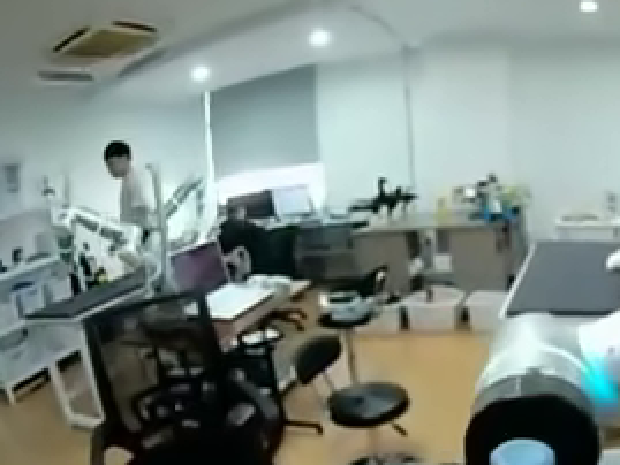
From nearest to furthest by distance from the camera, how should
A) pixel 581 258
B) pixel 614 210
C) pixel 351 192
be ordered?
1. pixel 581 258
2. pixel 614 210
3. pixel 351 192

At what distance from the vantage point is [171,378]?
4.778 ft

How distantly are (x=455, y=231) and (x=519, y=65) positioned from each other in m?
2.136

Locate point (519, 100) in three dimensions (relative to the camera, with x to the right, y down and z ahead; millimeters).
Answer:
(1962, -1369, 4406)

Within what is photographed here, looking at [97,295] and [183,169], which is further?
[183,169]

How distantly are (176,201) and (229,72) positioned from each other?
104.32 inches

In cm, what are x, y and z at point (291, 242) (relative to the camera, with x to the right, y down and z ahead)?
(-18.0, 9.6, 474.8)

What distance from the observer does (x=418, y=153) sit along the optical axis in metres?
4.963

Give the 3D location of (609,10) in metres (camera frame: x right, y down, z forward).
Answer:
(2.284, -2.015, 3.277)

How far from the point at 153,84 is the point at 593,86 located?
4598 mm

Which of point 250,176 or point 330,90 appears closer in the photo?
point 330,90

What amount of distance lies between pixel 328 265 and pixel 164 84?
281.0 centimetres

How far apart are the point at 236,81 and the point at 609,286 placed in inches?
209.91

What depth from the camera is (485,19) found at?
3.939 m

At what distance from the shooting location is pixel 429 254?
12.526ft

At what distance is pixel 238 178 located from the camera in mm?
6239

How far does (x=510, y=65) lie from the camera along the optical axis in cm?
441.2

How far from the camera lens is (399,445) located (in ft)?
6.732

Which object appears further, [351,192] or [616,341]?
[351,192]

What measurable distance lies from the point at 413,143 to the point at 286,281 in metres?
3.172

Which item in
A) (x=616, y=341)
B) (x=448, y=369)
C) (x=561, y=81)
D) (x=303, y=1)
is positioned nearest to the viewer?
(x=616, y=341)

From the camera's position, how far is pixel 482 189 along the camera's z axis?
354.5 centimetres

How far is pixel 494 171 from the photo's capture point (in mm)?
4575
